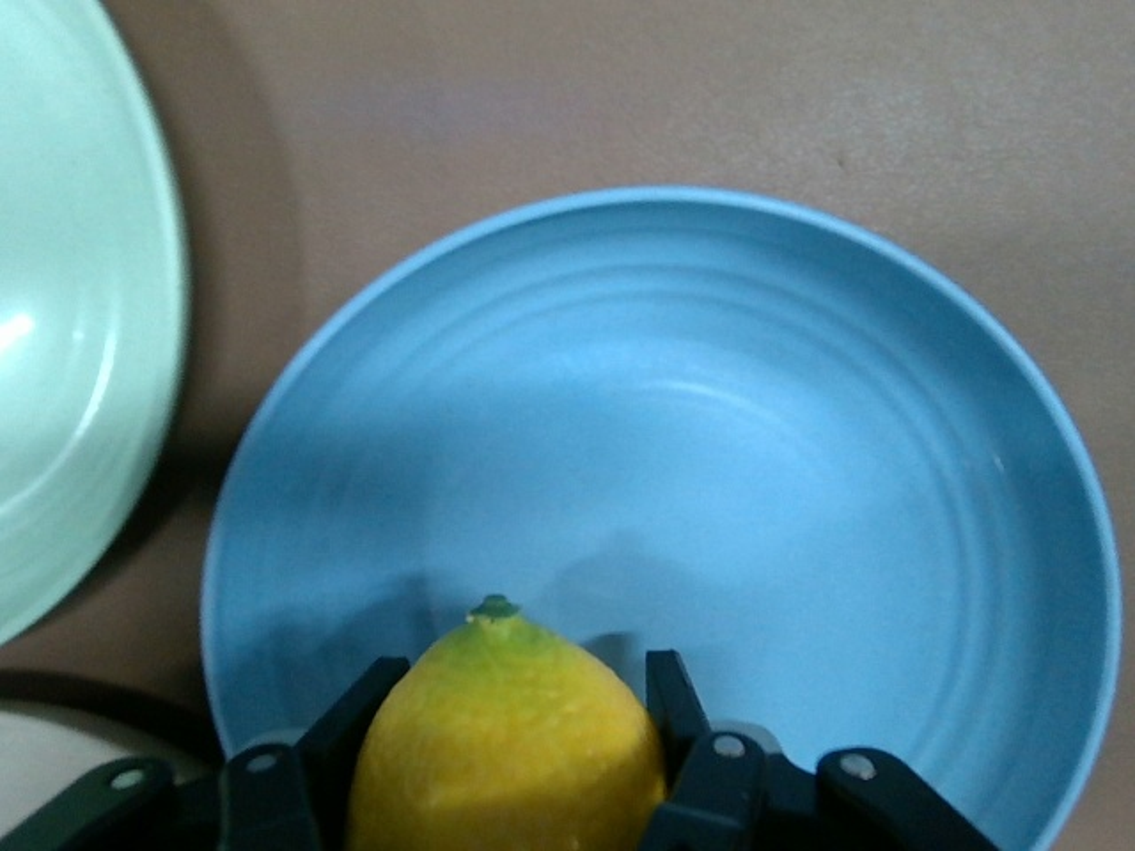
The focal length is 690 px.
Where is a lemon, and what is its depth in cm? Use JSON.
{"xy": [509, 743], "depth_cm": 10.4}
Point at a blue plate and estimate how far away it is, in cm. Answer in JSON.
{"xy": [696, 421], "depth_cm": 16.0}
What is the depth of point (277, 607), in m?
0.16
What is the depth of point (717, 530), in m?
0.16
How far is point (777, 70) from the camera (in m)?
0.15
